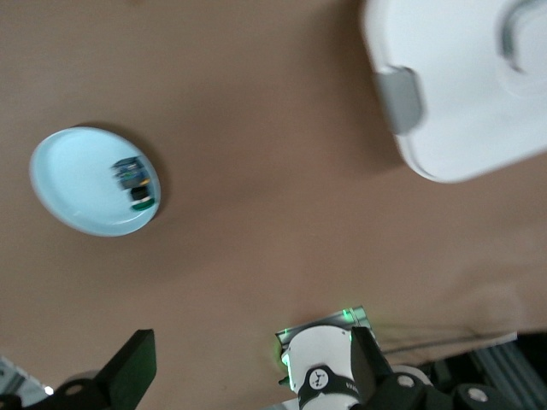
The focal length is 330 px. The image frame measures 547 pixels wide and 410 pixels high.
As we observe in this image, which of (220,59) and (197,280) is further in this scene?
(197,280)

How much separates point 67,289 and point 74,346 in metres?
0.169

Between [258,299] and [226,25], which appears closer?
[226,25]

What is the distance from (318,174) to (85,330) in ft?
1.932

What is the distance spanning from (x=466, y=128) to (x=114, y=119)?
0.451 metres

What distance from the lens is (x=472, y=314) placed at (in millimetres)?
707

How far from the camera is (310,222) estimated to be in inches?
22.58

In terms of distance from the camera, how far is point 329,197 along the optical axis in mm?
550

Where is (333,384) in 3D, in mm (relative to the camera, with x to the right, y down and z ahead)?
(105, 323, 603)

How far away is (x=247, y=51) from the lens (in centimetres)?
43.5

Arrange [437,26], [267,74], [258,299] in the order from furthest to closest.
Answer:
[258,299], [267,74], [437,26]

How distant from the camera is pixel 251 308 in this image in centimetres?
67.6

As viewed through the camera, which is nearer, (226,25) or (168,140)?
(226,25)

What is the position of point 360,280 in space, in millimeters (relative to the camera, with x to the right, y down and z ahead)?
(164, 140, 646)

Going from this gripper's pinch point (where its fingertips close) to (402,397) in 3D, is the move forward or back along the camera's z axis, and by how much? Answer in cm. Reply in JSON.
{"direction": "back", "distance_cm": 6.9}

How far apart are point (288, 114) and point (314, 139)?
0.054 metres

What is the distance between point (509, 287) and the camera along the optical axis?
669 millimetres

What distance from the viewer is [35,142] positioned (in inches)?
19.19

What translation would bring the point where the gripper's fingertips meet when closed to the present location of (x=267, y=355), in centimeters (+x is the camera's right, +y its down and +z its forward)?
(-1.0, 27.4, 59.0)

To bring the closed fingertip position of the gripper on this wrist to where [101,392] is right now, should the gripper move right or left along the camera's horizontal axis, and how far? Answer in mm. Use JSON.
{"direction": "left", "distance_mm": 47}

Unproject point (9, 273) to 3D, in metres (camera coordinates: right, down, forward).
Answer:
(-0.496, 0.121, 0.611)

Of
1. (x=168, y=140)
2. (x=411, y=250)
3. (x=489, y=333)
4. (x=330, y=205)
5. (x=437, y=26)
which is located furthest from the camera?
(x=489, y=333)

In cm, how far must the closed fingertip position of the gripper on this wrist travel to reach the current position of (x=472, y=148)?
31.1

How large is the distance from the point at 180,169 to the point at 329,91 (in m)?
0.252

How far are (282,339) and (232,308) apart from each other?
0.471 feet

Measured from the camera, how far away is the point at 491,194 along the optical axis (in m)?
0.556

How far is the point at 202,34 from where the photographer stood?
1.387 feet
